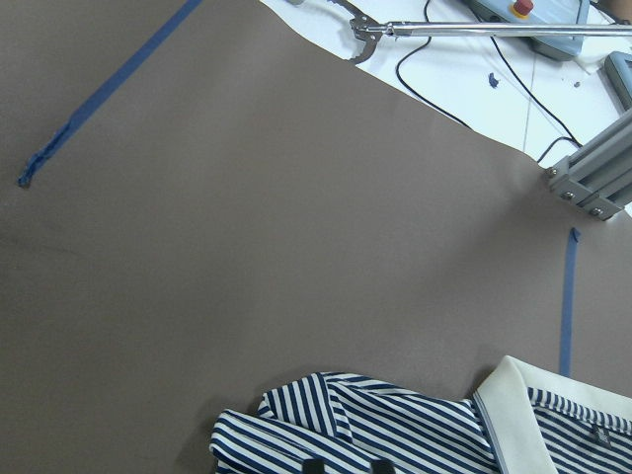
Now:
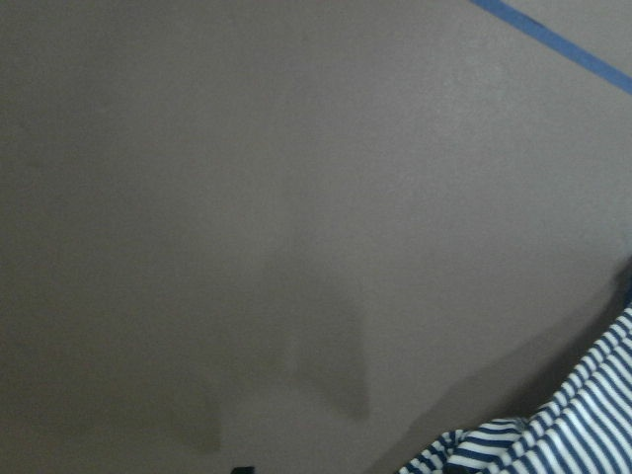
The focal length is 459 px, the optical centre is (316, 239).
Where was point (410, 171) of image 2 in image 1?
out of view
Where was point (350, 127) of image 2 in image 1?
out of view
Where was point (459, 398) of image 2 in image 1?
out of view
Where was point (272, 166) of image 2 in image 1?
out of view
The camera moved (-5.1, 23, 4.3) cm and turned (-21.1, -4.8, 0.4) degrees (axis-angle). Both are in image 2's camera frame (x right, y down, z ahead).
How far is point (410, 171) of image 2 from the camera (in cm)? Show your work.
Same point in image 1: out of view, so can't triangulate
Depth: about 21.2 cm
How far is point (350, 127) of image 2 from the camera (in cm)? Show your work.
Same point in image 1: out of view, so can't triangulate
Depth: about 20.7 cm
